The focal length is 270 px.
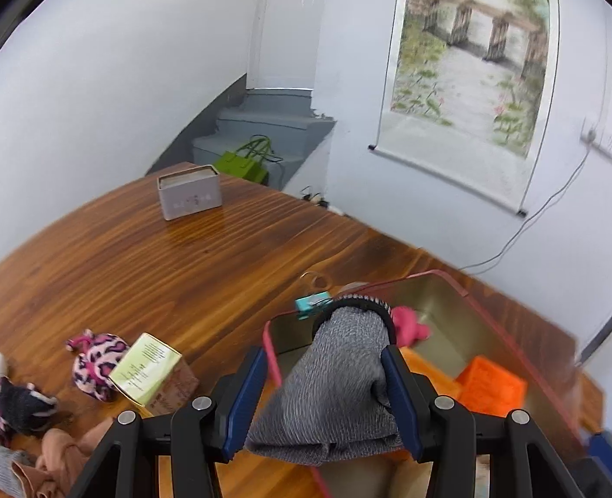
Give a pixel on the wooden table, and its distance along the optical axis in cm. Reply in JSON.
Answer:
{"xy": [167, 272], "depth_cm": 30.6}

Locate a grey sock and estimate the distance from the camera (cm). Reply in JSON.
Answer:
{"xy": [341, 381], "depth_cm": 9.6}

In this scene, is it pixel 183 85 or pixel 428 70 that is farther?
pixel 183 85

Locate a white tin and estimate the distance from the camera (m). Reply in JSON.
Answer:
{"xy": [189, 192], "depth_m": 0.411}

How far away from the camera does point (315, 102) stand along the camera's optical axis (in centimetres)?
139.9

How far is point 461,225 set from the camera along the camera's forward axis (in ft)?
3.439

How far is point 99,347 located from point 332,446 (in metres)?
0.200

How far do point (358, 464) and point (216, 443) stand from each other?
0.140 metres

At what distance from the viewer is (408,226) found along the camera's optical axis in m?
1.258

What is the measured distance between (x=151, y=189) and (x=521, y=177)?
4.005 feet

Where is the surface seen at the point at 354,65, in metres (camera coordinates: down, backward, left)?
(-0.943, -1.116, -0.224)

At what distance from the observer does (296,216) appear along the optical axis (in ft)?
1.409

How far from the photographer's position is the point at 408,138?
1.085m

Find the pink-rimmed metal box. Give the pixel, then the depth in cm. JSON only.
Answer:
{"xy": [445, 289], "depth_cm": 23.0}

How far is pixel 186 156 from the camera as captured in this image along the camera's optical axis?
69.06 inches

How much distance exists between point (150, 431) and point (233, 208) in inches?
16.38

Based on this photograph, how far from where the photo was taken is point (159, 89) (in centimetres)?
133.2

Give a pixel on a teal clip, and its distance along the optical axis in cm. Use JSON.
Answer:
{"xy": [313, 302], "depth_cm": 19.2}

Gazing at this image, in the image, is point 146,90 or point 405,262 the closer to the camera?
point 405,262

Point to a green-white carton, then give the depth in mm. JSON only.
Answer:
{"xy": [150, 374], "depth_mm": 149}

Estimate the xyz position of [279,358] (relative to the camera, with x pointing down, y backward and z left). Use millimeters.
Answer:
(92, -213, 23)

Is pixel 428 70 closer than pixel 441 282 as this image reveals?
No

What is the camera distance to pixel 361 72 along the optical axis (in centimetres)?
110.9
